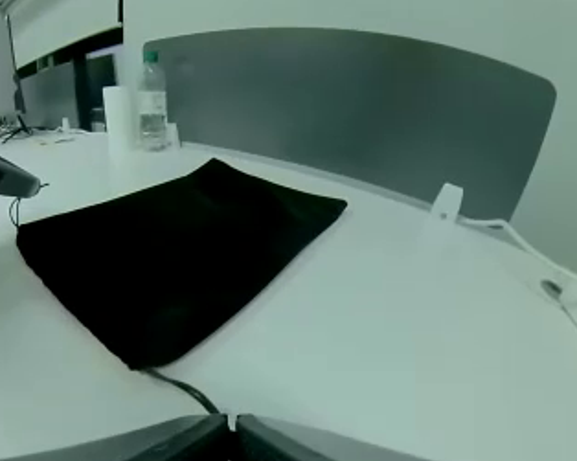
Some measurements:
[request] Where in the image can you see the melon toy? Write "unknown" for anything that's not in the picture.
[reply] unknown
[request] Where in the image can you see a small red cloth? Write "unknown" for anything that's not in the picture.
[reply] unknown
[request] Locate the bag with one point. Write "unknown" for anything that's not in the picture.
[reply] (175, 256)
[request] Where in the image can you see a thin black drawstring? Write "unknown" for anything that's not in the picture.
[reply] (188, 392)
[request] i need the depth for the surface at (346, 443)
Roughly is fine. Write numbers in words.
[reply] three inches
[request] Which is the closer of the two, the surface at (17, 123) or the surface at (282, 401)?
[reply] the surface at (282, 401)
